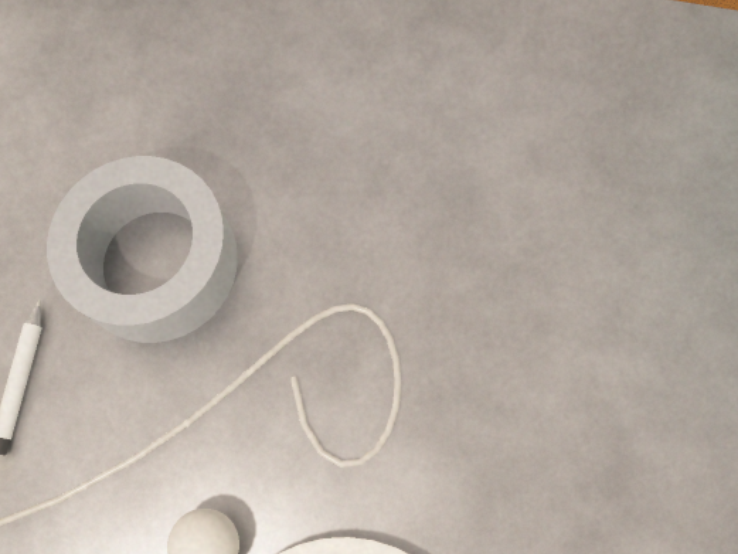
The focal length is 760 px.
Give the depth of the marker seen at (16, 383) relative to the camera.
about 48.3 cm
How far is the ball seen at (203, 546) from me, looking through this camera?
about 42.1 cm
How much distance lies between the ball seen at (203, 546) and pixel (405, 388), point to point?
about 15.9 cm
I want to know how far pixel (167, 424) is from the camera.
about 48.5 cm
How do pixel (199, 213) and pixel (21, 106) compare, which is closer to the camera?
pixel (199, 213)
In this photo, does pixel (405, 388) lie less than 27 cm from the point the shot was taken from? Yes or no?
no
